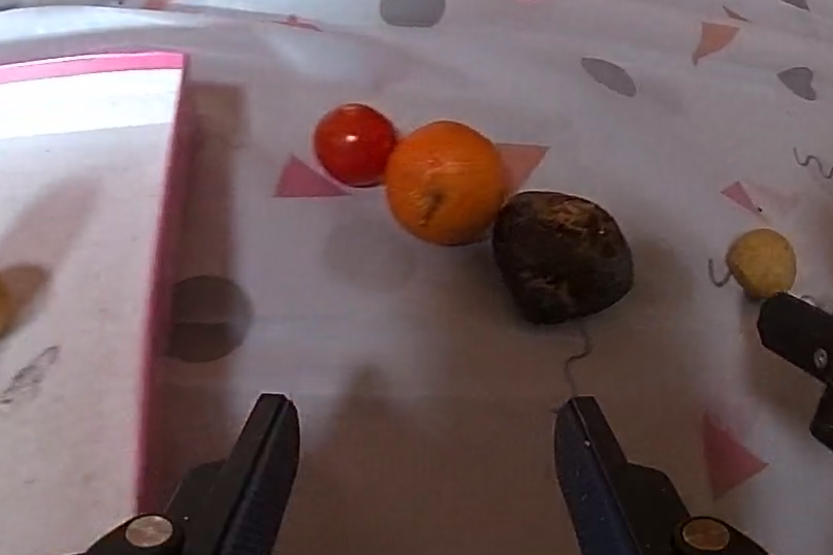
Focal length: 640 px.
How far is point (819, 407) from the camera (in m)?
0.122
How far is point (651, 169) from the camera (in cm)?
26.0
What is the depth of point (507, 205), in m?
0.206
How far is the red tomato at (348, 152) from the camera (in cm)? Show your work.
Physical size ≈ 2.7 cm
Opposite edges: (337, 180), (368, 106)
Size in pixels = sqrt((368 - 337)^2 + (180 - 106)^2) = 80 px
Depth = focal length * physical size / size in pixels = 640 * 2.7 / 80 = 21.6 cm
